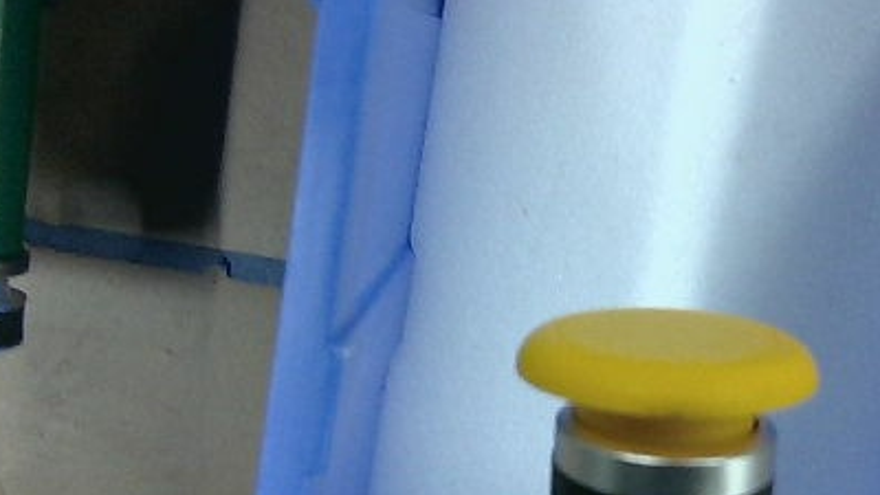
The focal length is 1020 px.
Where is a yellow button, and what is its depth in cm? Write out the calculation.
Location: (650, 375)
Opposite edges: (519, 371), (818, 387)
Size in the image = √((818 - 519)² + (387 - 371)²) = 299 px
Real size ≈ 4.2 cm
Distance = focal length · real size / size in the image = 1020 · 4.2 / 299 = 14.3 cm
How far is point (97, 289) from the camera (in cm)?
35.6
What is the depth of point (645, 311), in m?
0.160
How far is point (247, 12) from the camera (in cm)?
33.7
